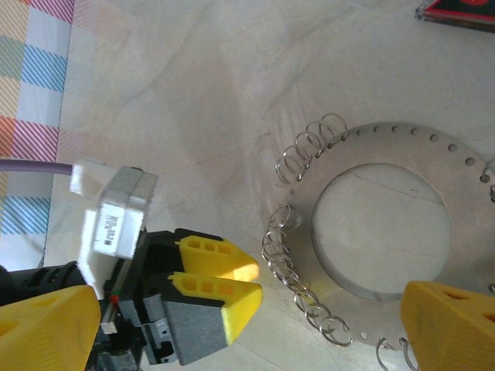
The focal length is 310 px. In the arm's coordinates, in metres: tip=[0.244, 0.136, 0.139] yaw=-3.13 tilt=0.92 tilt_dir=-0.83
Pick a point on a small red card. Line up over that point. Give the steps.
Small red card: at (457, 11)
Where the gripper would land: (387, 268)
Offset right in the picture ~ 0.055 m
Offset up in the picture ~ 0.143 m
Picture right, in the arm's axes = (cos(yaw), sin(yaw)) = (cos(-3.13), sin(-3.13)) = (-1.000, -0.012)
Picture up, in the arm's axes = (-sin(yaw), cos(yaw)) = (0.012, -1.000)
Move = offset right * picture right + offset up * picture up = 0.055 * (-1.000, -0.012) + 0.143 * (0.012, -1.000) = (-0.053, -0.144) m
New position = tip + move = (0.244, 0.136) + (-0.053, -0.144) = (0.191, -0.008) m
Length of the move = sqrt((-0.053)**2 + (-0.144)**2) = 0.153 m
Lined up before moving (within 0.02 m)? 0.153 >= 0.02, so no
